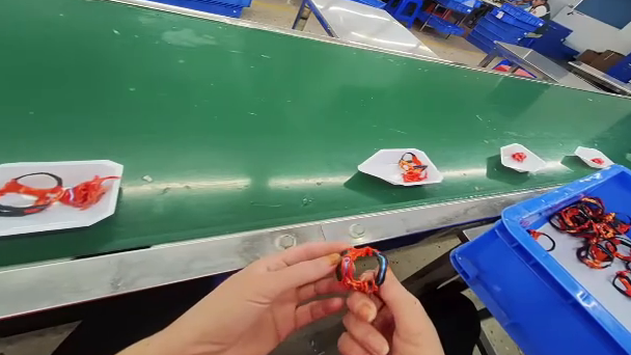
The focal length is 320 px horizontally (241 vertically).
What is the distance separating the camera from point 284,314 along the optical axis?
0.31 m

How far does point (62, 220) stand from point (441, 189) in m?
0.43

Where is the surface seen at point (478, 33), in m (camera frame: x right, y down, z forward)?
(2.309, -2.664, 3.824)

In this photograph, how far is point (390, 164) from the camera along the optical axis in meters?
0.48

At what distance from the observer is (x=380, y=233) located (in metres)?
0.41

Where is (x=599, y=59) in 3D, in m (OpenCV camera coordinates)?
(5.935, -3.083, 5.189)

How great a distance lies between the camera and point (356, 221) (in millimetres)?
404

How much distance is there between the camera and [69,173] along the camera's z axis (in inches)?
13.95

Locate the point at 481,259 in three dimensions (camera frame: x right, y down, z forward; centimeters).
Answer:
(18.6, 12.0, 37.3)

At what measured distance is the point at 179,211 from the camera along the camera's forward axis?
37.5 cm

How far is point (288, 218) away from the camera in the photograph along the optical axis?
1.295 ft

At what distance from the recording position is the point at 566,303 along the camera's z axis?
0.939 feet

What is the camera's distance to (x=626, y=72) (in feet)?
16.36

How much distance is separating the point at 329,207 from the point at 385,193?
96 mm

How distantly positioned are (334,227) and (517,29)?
4.91 metres
